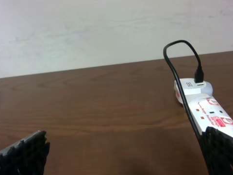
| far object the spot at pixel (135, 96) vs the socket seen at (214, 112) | The spot at pixel (135, 96). |
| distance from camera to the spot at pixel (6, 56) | 63 centimetres. |
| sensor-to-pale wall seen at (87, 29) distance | 56 centimetres. |
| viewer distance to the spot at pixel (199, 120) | 29 centimetres. |
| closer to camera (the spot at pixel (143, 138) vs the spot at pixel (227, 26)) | The spot at pixel (143, 138). |
